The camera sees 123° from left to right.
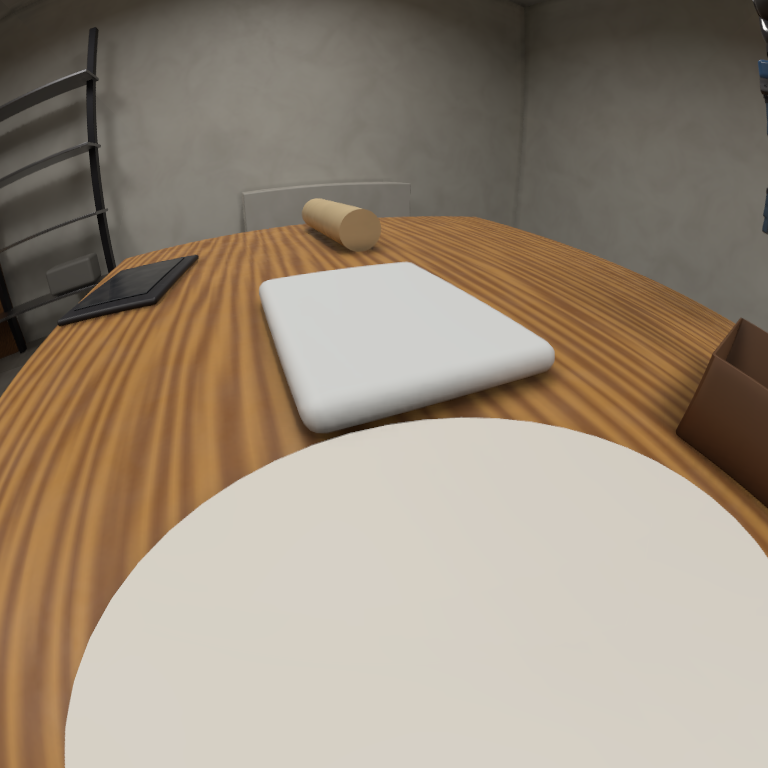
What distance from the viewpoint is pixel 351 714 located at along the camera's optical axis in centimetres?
10.3

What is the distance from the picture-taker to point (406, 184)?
2720mm

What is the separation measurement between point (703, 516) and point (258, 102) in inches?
135.41

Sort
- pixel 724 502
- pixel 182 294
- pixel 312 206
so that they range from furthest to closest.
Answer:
1. pixel 312 206
2. pixel 182 294
3. pixel 724 502

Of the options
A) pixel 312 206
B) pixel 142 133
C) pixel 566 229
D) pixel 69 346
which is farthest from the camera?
pixel 566 229

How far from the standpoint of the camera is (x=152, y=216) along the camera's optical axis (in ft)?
7.746

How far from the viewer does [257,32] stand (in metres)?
1.806

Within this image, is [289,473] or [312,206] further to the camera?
[312,206]

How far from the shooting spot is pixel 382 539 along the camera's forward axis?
182mm

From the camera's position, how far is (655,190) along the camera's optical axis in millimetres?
2113

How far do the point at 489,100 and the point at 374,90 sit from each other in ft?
4.404

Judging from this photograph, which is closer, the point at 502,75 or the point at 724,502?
the point at 724,502

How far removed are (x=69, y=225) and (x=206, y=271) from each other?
114.39 inches

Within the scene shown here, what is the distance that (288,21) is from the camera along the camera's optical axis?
183.2cm

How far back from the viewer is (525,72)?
2767mm

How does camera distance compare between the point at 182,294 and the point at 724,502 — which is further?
the point at 182,294

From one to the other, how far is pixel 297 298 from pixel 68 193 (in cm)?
330.9

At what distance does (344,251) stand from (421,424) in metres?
0.622

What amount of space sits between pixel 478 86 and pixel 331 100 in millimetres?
1632

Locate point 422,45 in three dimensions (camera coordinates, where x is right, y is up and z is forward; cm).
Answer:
(37.3, 327.7, 233.4)

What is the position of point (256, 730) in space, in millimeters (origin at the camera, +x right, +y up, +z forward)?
(-53, -145, 92)

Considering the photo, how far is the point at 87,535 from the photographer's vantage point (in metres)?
0.172

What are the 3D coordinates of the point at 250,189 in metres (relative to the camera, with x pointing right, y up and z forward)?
(-1.154, 1.681, 2.620)
